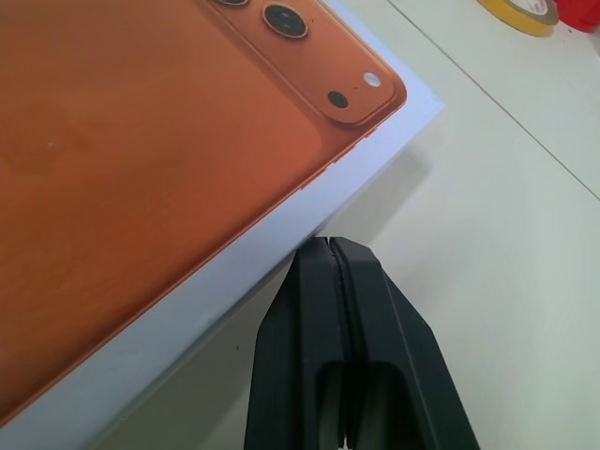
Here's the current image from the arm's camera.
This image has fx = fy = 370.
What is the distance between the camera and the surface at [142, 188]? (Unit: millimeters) 86mm
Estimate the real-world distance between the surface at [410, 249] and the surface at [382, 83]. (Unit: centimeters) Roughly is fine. 6cm
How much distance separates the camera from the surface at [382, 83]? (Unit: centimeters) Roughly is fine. 13cm
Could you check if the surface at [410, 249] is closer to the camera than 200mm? Yes
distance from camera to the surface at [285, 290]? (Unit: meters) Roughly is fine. 0.07m
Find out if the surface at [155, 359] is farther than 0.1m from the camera No
